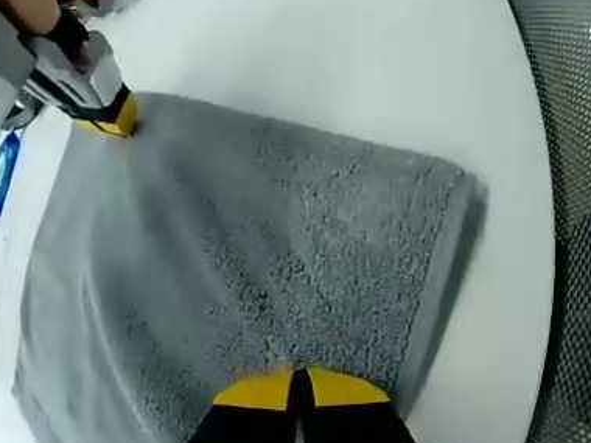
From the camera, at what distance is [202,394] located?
0.125 metres

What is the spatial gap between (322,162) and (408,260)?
55 mm

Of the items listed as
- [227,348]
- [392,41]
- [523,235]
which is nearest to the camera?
[523,235]

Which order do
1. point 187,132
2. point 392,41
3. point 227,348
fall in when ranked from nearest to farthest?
point 227,348, point 392,41, point 187,132

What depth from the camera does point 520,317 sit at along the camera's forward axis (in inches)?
3.79

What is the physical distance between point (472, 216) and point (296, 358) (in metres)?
0.086

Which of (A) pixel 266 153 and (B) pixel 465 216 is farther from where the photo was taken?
(A) pixel 266 153

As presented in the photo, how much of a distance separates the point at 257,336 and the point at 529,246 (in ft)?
0.368

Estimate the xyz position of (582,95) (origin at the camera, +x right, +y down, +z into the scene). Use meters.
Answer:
(0.132, -0.059, 0.100)

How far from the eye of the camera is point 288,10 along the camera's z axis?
198 mm

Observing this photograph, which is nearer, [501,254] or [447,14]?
[501,254]

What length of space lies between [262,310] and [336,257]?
0.120 feet

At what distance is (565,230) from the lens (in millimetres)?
96

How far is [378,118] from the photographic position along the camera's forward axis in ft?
0.471

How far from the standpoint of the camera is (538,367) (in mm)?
87

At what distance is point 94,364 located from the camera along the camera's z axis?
0.164 metres

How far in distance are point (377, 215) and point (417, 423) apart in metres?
0.083

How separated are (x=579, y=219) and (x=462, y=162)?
0.185ft

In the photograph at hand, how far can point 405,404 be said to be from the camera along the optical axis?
10.5 cm

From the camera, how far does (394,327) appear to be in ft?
0.355

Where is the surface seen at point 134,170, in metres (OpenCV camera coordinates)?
(-0.102, -0.032, 0.190)

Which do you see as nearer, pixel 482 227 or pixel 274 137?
pixel 482 227

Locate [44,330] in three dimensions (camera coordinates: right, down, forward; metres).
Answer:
(-0.212, 0.090, 0.206)
